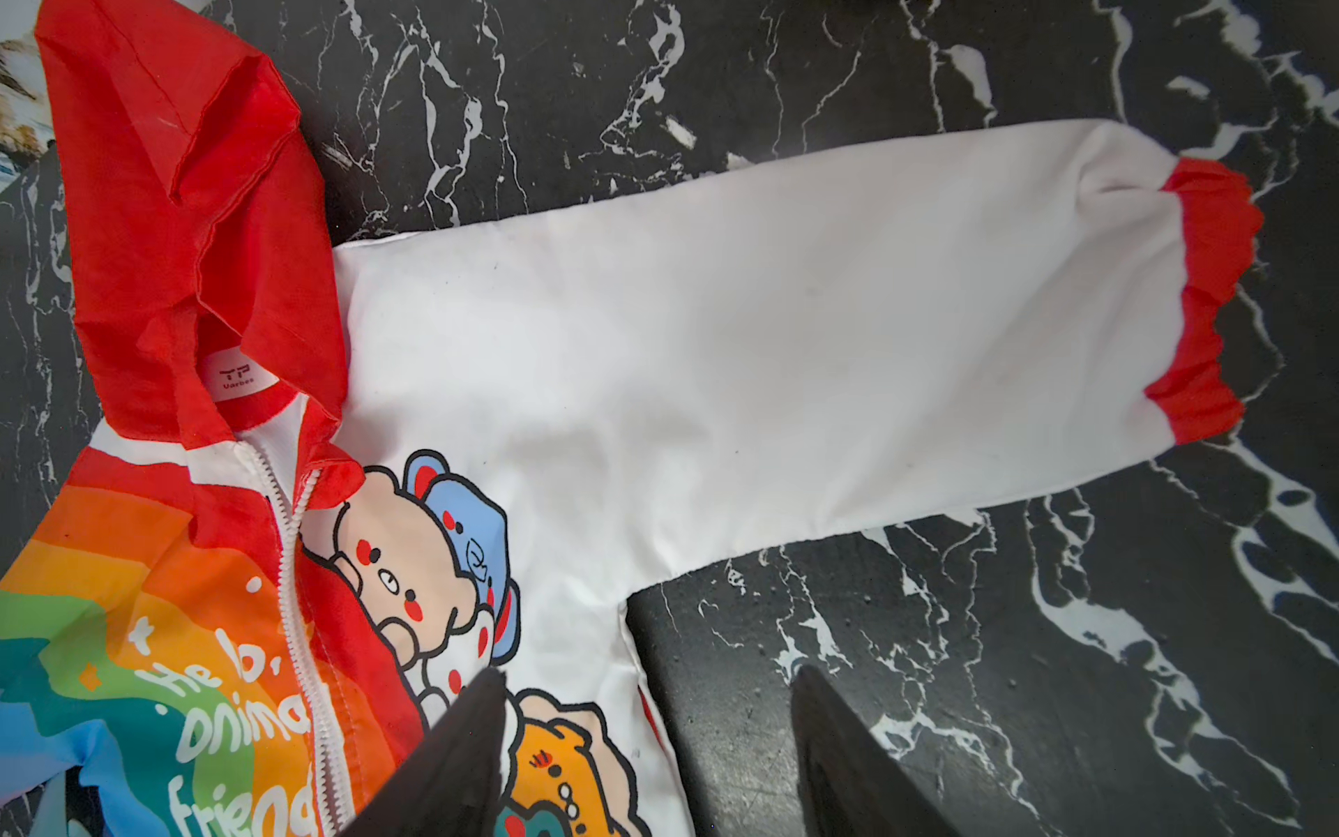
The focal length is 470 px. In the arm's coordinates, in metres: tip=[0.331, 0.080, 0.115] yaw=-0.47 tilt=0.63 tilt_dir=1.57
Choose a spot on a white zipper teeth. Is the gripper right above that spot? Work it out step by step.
White zipper teeth: at (328, 757)
Spot straight below the gripper: (735, 577)
Offset right in the picture ≈ -0.202 m
Offset up in the picture ≈ -0.094 m
Picture right, in the arm's axes = (cos(yaw), sin(yaw)) = (cos(-0.47), sin(-0.47)) = (0.892, -0.453)
Picture up, in the arm's axes = (-sin(yaw), cos(yaw)) = (0.453, 0.892)
Move = offset right * picture right + offset up * picture up = -0.202 * (0.892, -0.453) + (-0.094) * (0.453, 0.892) = (-0.223, 0.008) m
Goal = tip + move = (0.331, 0.080) + (-0.223, 0.008) = (0.108, 0.088) m
Distance to move = sqrt((-0.223)^2 + 0.008^2) = 0.223 m
Lined up (within 0.02 m)? 0.223 >= 0.02, so no
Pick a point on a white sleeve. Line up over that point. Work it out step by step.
White sleeve: at (825, 344)
Spot straight below the gripper: (735, 577)
Offset right in the picture ≈ 0.037 m
Offset up in the picture ≈ 0.088 m
Picture right, in the arm's axes = (cos(yaw), sin(yaw)) = (cos(-0.47), sin(-0.47)) = (0.892, -0.453)
Picture up, in the arm's axes = (-sin(yaw), cos(yaw)) = (0.453, 0.892)
Move = offset right * picture right + offset up * picture up = 0.037 * (0.892, -0.453) + 0.088 * (0.453, 0.892) = (0.073, 0.062) m
Goal = tip + move = (0.331, 0.080) + (0.073, 0.062) = (0.404, 0.142) m
Distance to move = sqrt(0.073^2 + 0.062^2) = 0.096 m
Lined up to begin with (within 0.02 m)? 0.096 >= 0.02, so no
